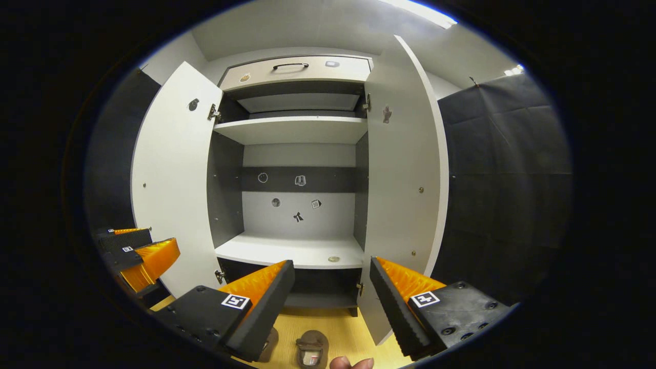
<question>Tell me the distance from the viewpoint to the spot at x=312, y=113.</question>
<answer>64.9 centimeters</answer>
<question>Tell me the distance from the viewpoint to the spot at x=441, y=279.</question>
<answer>71.5 centimeters</answer>
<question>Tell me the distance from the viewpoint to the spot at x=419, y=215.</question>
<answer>18.6 centimeters</answer>
